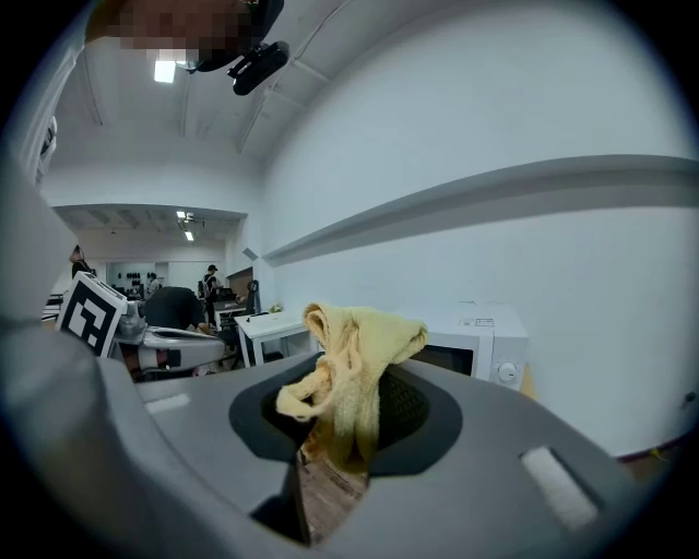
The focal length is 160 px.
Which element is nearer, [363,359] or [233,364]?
[363,359]

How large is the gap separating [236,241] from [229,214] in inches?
68.94

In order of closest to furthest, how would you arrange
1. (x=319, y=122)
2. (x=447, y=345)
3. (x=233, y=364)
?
(x=447, y=345), (x=319, y=122), (x=233, y=364)

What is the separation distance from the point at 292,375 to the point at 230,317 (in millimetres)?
2816

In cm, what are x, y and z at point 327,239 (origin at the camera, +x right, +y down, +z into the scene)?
(-18.5, -29.7, 137.1)

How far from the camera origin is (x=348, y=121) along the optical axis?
0.92 m

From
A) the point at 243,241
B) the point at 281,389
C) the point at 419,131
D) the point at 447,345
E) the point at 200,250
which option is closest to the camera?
the point at 281,389

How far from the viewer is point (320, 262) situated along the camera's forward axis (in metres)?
1.44

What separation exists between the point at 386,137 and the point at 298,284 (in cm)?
150.0

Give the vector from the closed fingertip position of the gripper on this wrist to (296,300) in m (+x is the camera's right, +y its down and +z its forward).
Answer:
(-0.571, 0.236, 1.653)

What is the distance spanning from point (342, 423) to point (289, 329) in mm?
1337

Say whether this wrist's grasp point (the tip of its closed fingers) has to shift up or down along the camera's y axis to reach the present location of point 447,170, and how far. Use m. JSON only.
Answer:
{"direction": "up", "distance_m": 0.476}

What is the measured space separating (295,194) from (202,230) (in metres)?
4.62

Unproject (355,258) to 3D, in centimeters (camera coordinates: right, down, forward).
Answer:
(4.6, -11.6, 114.8)

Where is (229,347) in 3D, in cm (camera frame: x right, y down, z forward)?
(-166.9, 102.7, 190.8)

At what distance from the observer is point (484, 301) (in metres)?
0.60

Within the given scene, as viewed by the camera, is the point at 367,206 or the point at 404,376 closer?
the point at 404,376

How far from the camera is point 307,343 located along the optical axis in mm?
1543

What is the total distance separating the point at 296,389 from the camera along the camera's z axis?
6.8cm

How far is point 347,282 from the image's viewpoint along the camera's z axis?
1.20m

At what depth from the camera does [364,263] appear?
109.1cm

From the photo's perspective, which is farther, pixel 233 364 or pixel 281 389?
pixel 233 364

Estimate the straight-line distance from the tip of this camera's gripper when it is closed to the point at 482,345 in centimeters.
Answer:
37.1

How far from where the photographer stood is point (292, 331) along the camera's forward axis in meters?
1.28

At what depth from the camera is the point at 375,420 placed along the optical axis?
0.08 meters

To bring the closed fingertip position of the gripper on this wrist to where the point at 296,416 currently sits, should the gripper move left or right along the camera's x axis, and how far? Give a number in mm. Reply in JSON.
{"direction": "left", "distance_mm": 17}

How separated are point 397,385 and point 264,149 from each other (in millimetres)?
3076
